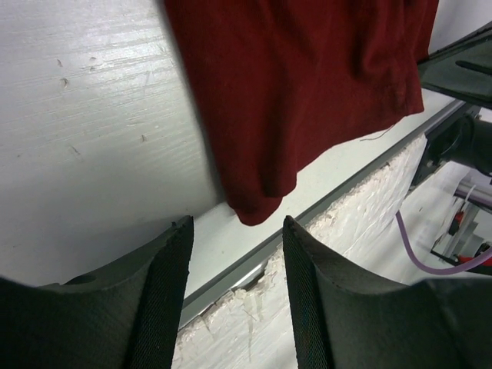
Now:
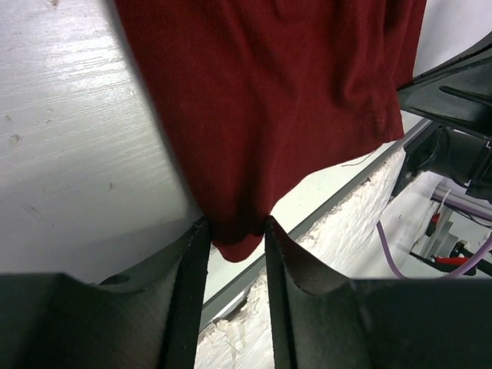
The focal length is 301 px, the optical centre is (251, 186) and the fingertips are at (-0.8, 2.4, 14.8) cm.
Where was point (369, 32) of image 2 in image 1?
[389, 3]
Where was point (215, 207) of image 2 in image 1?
[235, 169]
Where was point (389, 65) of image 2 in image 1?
[409, 39]
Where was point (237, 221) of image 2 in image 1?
[256, 186]
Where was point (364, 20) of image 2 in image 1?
out of view
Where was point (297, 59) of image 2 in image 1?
[317, 25]
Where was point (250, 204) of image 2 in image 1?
[270, 170]
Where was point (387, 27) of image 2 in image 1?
[406, 1]
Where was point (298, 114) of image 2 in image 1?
[318, 85]
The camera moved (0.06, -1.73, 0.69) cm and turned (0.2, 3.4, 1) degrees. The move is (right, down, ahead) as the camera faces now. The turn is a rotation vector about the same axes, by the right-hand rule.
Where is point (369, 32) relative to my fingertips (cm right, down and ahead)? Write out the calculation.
In image 1: (389, 3)
Lens distortion: small
Without the rotation = (389, 3) rotated by (-0.2, -3.4, -1) degrees = (365, 7)
Disparity in y = 7 - 32 = -25 px
Pixels from centre = 7 - 186 = -179 px
Depth = (focal length * move down - pixels from centre * move ahead) / disparity = (301 * (-1.73) - (-179) * 0.69) / (-25) = (-520.73 - (-123.51)) / (-25) = -397.22 / (-25) = 15.9 cm
Right of the camera ~ 6.3 cm
Down from the camera ~ -8.3 cm
Offset = (right, down, depth) - fingertips = (6.3, -8.3, 15.9) - (-0.8, 2.4, 14.8) = (7.1, -10.7, 1.1) cm
Between the fingers? no
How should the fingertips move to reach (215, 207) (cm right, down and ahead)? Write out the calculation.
In image 1: (235, 169)
Lens distortion: small
Without the rotation = (235, 169) rotated by (-0.2, -3.4, -1) degrees = (217, 170)
Disparity in y = 170 - 207 = -37 px
Pixels from centre = 170 - 186 = -16 px
Depth = (focal length * move down - pixels from centre * move ahead) / disparity = (301 * (-1.73) - (-16) * 0.69) / (-37) = (-520.73 - (-11.04)) / (-37) = -509.69 / (-37) = 13.8 cm
Right of the camera = (x - centre x) * depth / focal length = (215 - 251) * 13.8 / 301 = -1.7 cm
Down from the camera = (y - centre y) * depth / focal length = (207 - 186) * 13.8 / 301 = 1.0 cm
Offset = (right, down, depth) - fingertips = (-1.7, 1.0, 13.8) - (-0.8, 2.4, 14.8) = (-0.9, -1.4, -1.0) cm
Between the fingers? maybe
